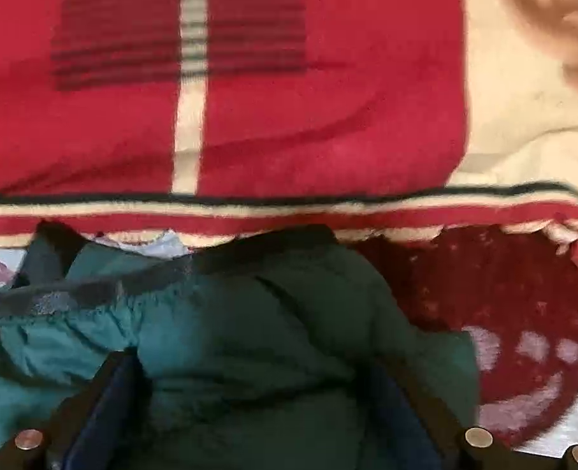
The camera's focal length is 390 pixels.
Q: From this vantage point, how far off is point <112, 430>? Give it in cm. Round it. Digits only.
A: 8
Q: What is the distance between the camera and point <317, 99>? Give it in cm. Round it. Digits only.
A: 18
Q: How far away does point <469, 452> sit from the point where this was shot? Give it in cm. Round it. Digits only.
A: 7
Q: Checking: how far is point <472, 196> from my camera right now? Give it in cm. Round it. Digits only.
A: 20
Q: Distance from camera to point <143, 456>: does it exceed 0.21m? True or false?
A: false
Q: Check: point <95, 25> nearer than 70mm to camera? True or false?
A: false
